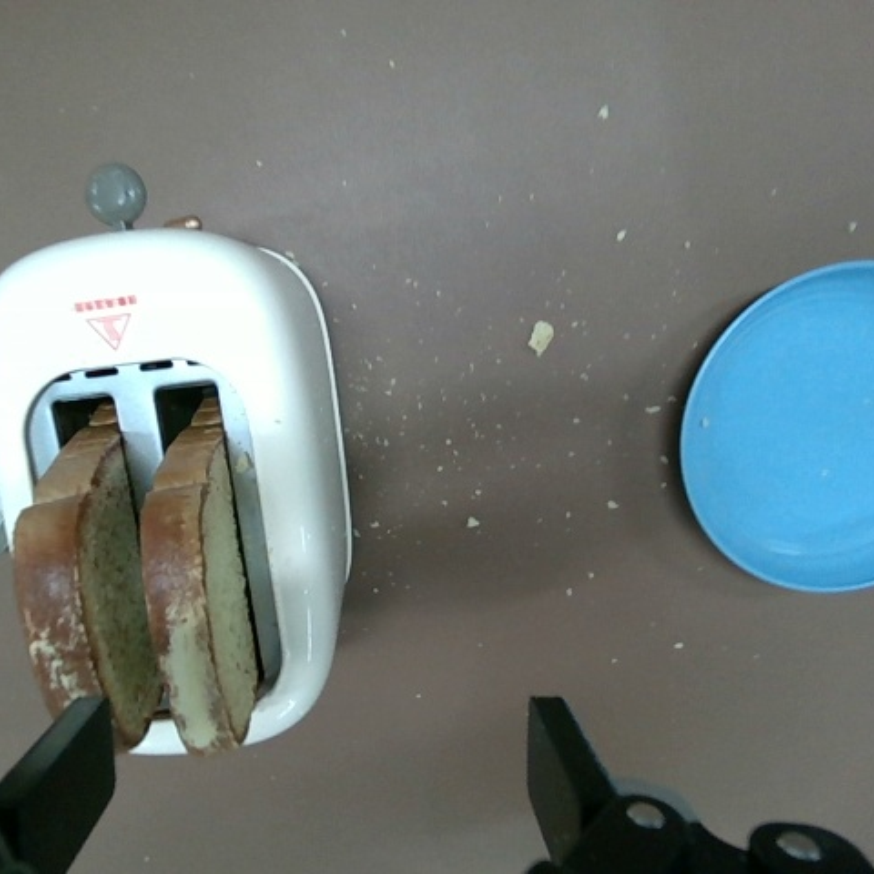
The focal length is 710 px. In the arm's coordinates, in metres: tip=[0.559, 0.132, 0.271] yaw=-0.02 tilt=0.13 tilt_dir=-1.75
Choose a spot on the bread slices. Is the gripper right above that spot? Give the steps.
Bread slices: pixel (153, 583)
Going straight down, the gripper lands at: (358, 447)
Error right in the image ≈ -0.054 m
Error up in the image ≈ 0.011 m, ignoring height (the point only appears below the landing spot because of the viewpoint)
Image right, in the arm's axes = (cos(yaw), sin(yaw)) = (cos(-0.02), sin(-0.02)) = (1.000, -0.020)
Image up, in the arm's axes = (-sin(yaw), cos(yaw)) = (0.020, 1.000)
Move = error right × image right + error up × image up = -0.054 × (1.000, -0.020) + 0.011 × (0.020, 1.000) = (-0.054, 0.012) m
Goal = tip + move = (0.559, 0.132) + (-0.054, 0.012) = (0.505, 0.144) m
Length of the move = √((-0.054)² + 0.012²) = 0.055 m
Lined up (within 0.02 m)? 0.055 ≥ 0.02, so no
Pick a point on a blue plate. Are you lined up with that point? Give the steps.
Blue plate: pixel (827, 426)
Going straight down, the gripper lands at: (358, 447)
Error right in the image ≈ 0.290 m
Error up in the image ≈ 0.007 m
Image right, in the arm's axes = (cos(yaw), sin(yaw)) = (cos(-0.02), sin(-0.02)) = (1.000, -0.020)
Image up, in the arm's axes = (-sin(yaw), cos(yaw)) = (0.020, 1.000)
Move = error right × image right + error up × image up = 0.290 × (1.000, -0.020) + 0.007 × (0.020, 1.000) = (0.290, 0.001) m
Goal = tip + move = (0.559, 0.132) + (0.290, 0.001) = (0.849, 0.133) m
Length of the move = √(0.290² + 0.001²) = 0.290 m
Lined up (within 0.02 m)? 0.290 ≥ 0.02, so no
